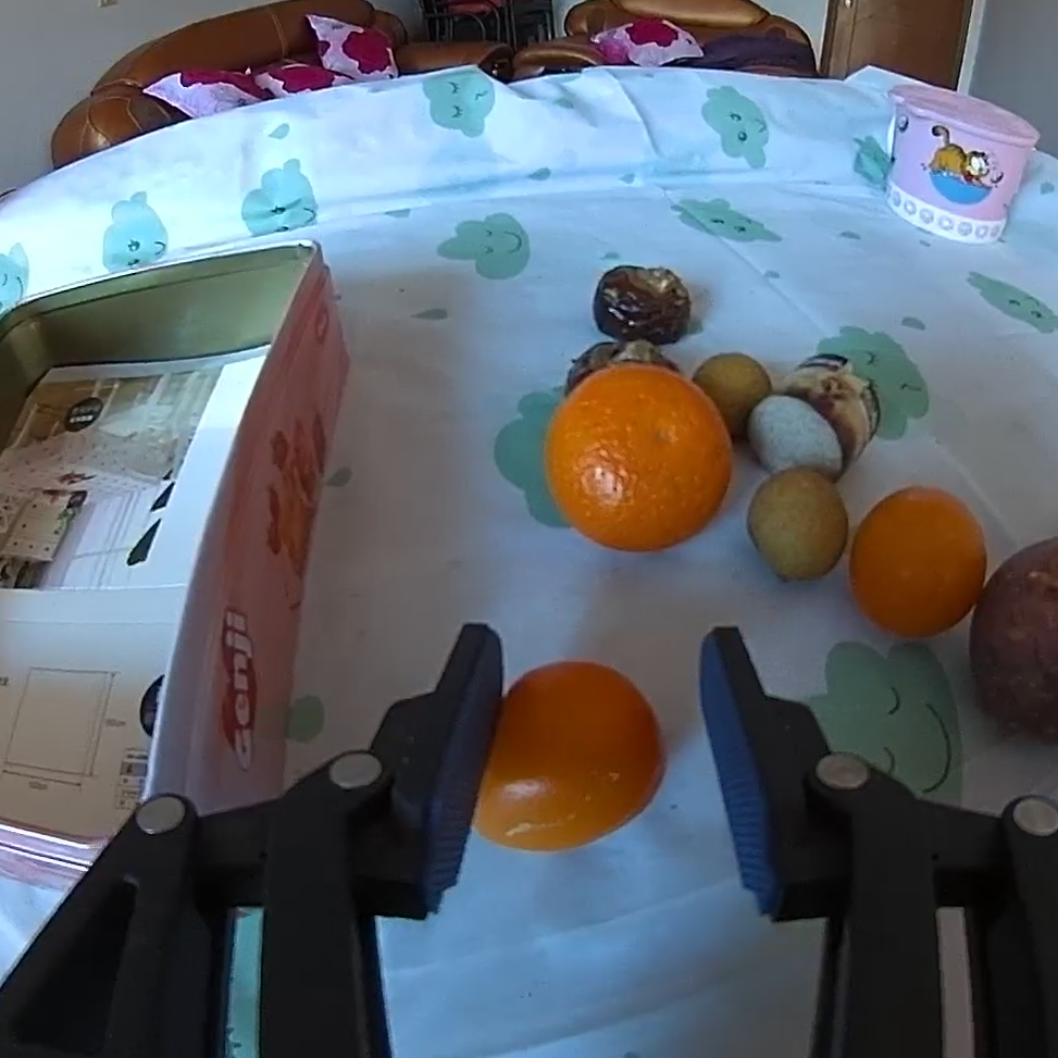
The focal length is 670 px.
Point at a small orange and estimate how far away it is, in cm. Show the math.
Location: (639, 448)
Opposite edges: (638, 363), (638, 550)
Span in the image = 550 - 363 = 187 px
Real span ≈ 4.6 cm
Depth = focal length * real span / span in the image = 670 * 4.6 / 187 = 16.5 cm
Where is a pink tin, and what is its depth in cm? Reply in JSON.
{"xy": [959, 153], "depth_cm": 32.0}
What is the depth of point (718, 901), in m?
0.107
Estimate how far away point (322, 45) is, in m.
2.262
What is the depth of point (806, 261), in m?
0.305
